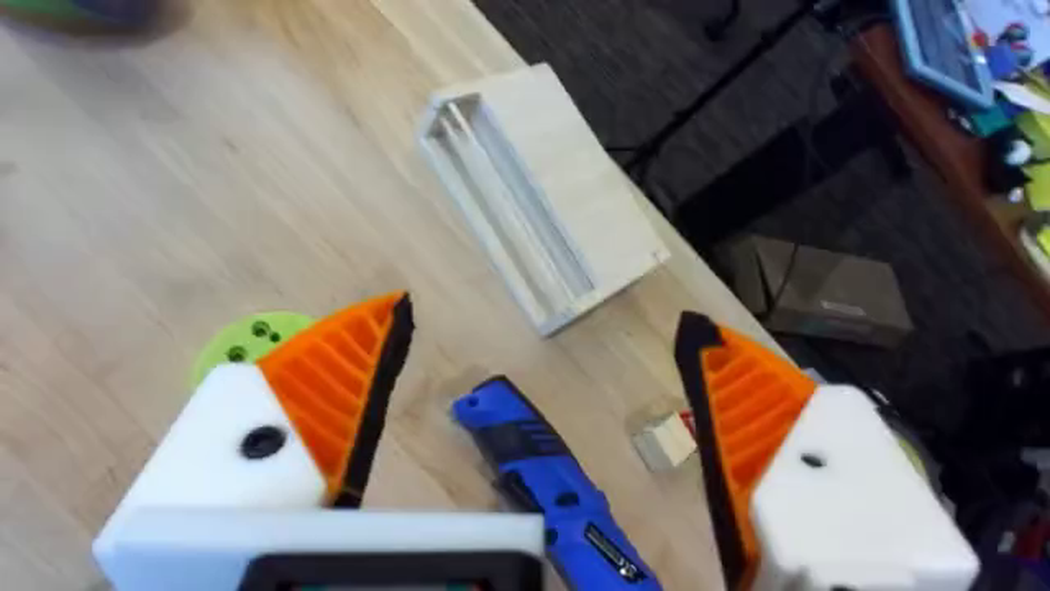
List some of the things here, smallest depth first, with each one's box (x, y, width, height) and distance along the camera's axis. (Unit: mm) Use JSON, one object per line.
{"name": "lime green disc", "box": [190, 312, 125, 75], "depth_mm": 341}
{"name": "small wooden block", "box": [632, 414, 65, 57], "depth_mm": 429}
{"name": "small wooden block", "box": [418, 64, 251, 273], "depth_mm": 431}
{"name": "cardboard box", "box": [722, 235, 190, 113], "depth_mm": 1876}

